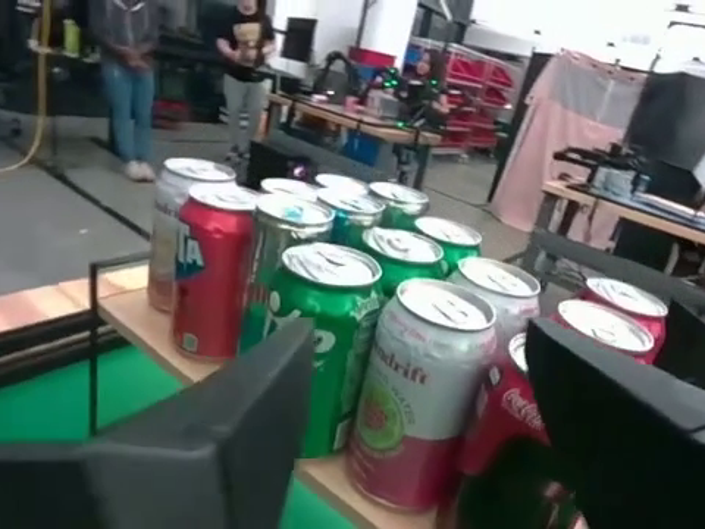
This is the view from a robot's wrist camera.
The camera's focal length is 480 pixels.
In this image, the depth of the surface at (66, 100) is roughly 413.8 cm.
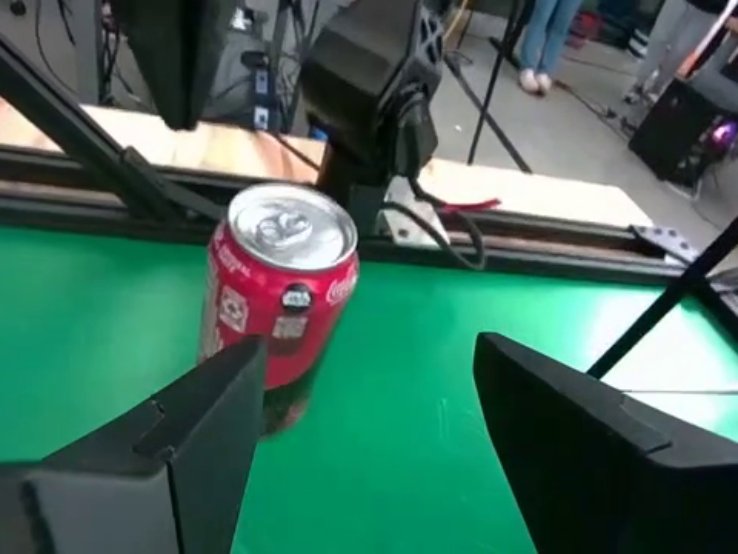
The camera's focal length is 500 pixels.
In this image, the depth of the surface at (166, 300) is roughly 31.1 cm.
